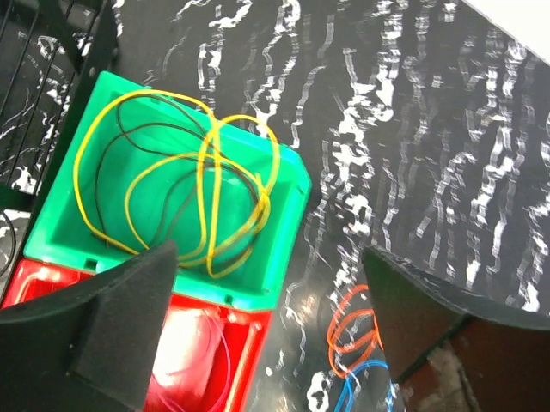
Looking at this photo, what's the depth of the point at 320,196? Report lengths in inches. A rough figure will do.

14 inches from the camera.

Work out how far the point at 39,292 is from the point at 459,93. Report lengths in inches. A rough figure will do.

About 19 inches apart.

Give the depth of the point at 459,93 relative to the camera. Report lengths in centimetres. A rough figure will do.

Its depth is about 43 centimetres.

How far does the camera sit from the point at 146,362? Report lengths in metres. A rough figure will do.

Approximately 0.12 metres.

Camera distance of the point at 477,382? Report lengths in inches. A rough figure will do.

3 inches.

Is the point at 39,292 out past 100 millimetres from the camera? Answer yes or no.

yes

